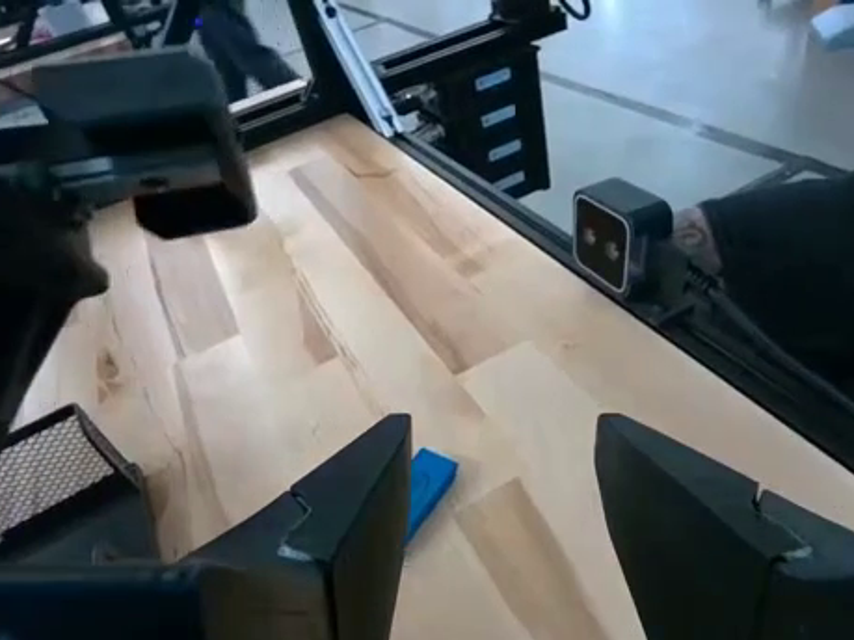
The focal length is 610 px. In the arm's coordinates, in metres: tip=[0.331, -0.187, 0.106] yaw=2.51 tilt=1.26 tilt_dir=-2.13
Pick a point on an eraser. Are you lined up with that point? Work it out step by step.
Eraser: pixel (428, 488)
Going straight down, the gripper lands: below the image
Error right in the image ≈ -0.048 m
Error up in the image ≈ 0.085 m
Image right, in the arm's axes = (cos(yaw), sin(yaw)) = (cos(2.51), sin(2.51)) = (-0.807, 0.590)
Image up, in the arm's axes = (-sin(yaw), cos(yaw)) = (-0.590, -0.807)
Move = error right × image right + error up × image up = -0.048 × (-0.807, 0.590) + 0.085 × (-0.590, -0.807) = (-0.011, -0.097) m
New position = tip + move = (0.331, -0.187) + (-0.011, -0.097) = (0.320, -0.284) m
Distance to move = √((-0.011)² + (-0.097)²) = 0.098 m
Lined up (within 0.02 m)? 0.098 ≥ 0.02, so no
